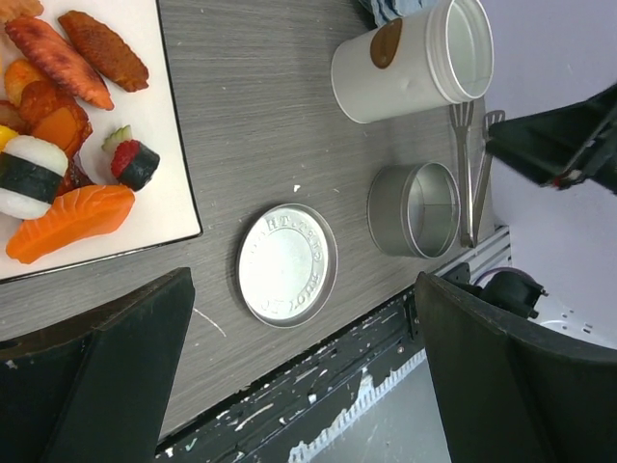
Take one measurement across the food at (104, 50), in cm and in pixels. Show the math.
Physical size ≈ 3.1 cm
Edge pixels: (91, 64), (119, 36)
Size in the image = √((119 − 91)² + (64 − 36)²) = 40 px
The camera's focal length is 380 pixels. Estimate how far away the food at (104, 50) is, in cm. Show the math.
Depth = focal length × physical size ÷ size in the image = 380 × 3.1 ÷ 40 = 29.4 cm
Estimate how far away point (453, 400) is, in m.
0.11
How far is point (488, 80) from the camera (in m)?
0.42
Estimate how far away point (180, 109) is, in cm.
34.2
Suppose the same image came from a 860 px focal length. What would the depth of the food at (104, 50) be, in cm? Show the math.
Depth = focal length × physical size ÷ size in the image = 860 × 3.1 ÷ 40 = 66.7 cm
